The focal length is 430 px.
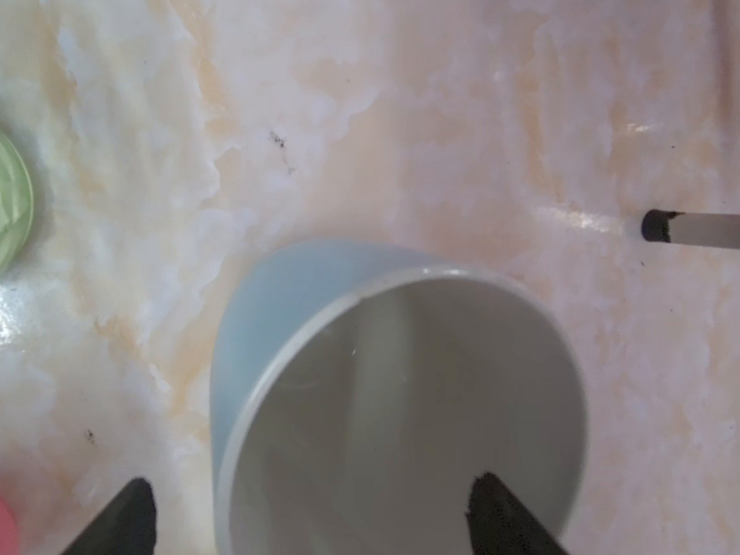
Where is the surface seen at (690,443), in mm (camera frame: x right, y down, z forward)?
(193, 94, 299)

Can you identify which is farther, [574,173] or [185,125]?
[574,173]

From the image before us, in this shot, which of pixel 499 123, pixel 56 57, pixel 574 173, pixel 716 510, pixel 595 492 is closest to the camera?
pixel 56 57

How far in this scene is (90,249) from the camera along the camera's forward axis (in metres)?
0.143

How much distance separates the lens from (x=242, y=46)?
0.498ft

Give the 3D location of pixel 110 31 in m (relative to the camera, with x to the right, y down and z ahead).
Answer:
(-0.089, -0.079, 0.133)

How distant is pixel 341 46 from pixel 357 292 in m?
0.128

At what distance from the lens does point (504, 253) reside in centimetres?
21.7

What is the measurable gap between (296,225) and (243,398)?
10.9cm

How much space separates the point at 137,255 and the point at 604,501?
0.938 feet

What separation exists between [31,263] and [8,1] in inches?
3.18

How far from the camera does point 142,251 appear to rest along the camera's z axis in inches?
5.94

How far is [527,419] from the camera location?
0.115 meters

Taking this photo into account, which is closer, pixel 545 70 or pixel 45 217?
pixel 45 217

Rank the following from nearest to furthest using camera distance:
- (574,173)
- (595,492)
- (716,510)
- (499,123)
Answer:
(499,123), (574,173), (595,492), (716,510)

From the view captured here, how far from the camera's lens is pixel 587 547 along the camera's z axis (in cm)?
28.0

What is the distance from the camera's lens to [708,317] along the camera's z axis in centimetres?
28.4

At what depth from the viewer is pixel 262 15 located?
0.153 m

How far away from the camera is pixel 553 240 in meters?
0.228

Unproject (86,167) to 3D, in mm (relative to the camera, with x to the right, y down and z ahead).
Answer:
(-100, -36, 138)

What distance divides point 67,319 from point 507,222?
0.630ft

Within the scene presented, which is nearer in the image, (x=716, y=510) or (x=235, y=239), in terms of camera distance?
(x=235, y=239)

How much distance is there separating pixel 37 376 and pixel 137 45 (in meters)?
0.118
